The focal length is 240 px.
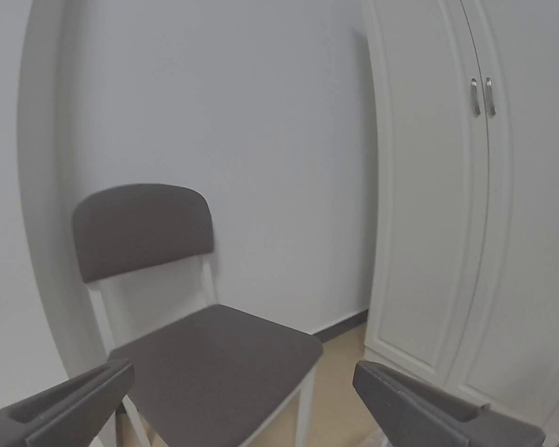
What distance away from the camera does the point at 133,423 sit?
479 millimetres

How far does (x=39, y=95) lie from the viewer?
350mm

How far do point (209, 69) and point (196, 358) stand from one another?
2.765 ft

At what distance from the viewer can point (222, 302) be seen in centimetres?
83.6

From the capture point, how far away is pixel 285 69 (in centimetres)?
87.8

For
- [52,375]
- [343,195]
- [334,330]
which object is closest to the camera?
[52,375]

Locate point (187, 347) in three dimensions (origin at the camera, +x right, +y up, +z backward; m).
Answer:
(-0.201, -0.278, -0.475)

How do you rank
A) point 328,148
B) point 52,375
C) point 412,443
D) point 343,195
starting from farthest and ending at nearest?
point 343,195 > point 328,148 > point 52,375 > point 412,443

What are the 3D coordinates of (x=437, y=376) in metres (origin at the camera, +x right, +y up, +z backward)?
(0.612, -0.544, -0.728)

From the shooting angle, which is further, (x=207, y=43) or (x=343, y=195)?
(x=343, y=195)

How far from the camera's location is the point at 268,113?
856 mm

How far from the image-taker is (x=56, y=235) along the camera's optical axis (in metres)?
0.444

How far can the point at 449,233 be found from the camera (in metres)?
0.719

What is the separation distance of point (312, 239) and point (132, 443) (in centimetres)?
103.8

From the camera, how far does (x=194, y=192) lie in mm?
668

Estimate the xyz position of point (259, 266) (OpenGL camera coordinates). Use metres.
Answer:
(-0.074, -0.163, -0.910)

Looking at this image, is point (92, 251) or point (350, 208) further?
point (350, 208)

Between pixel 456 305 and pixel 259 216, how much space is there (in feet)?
2.446

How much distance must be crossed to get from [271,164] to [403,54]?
0.636 metres

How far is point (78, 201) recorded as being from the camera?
540 mm

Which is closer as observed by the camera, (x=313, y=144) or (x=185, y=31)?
(x=185, y=31)

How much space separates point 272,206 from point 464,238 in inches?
25.98

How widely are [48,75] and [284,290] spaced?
107.2 cm
